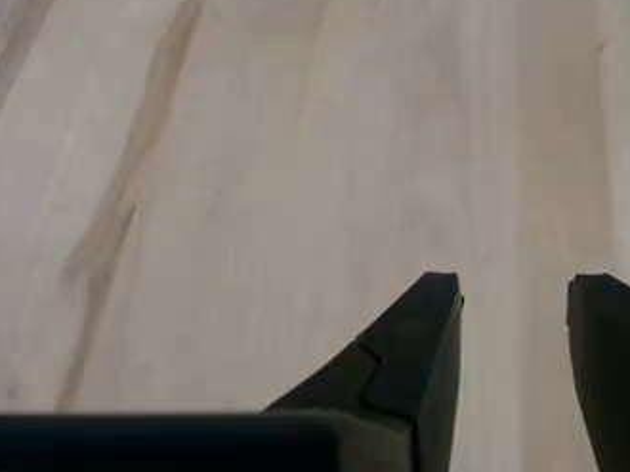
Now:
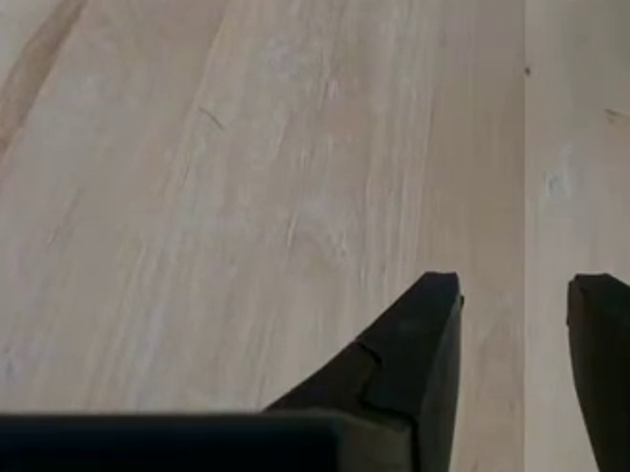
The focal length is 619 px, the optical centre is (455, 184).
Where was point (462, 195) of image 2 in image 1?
[554, 169]
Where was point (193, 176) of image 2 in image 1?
[317, 161]
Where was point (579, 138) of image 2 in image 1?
out of view
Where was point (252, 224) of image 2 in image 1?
[373, 203]
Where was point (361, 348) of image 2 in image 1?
on the gripper
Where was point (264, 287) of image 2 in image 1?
[390, 261]
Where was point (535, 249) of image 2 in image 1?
[623, 217]
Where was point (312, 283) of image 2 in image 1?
[430, 256]
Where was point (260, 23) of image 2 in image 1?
[357, 13]
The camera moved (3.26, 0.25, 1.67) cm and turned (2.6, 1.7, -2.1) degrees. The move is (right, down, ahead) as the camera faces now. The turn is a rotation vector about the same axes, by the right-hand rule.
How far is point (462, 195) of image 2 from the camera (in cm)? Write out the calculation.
Same point in image 1: (554, 169)
Lens distortion: small
Corrected for the turn = (554, 169) rotated by (-2.6, -1.7, 2.1) degrees = (535, 200)
Shift in x = 535 - 462 = 73 px
Pixels from centre = 535 - 455 = 80 px
Depth = (focal length × move right - pixels from centre × move ahead) / shift = (619 × 3.26 - 80 × 1.67) / 73 = (2017.94 - 133.6) / 73 = 1884.34 / 73 = 25.8 cm
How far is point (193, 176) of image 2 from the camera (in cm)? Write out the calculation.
Same point in image 1: (317, 161)
Lens distortion: small
Corrected for the turn = (317, 161) rotated by (-2.6, -1.7, 2.1) degrees = (298, 184)
Shift in x = 298 - 193 = 105 px
Pixels from centre = 298 - 455 = -157 px
Depth = (focal length × move right - pixels from centre × move ahead) / shift = (619 × 3.26 - (-157) × 1.67) / 105 = (2017.94 - (-262.19)) / 105 = 2280.13 / 105 = 21.7 cm
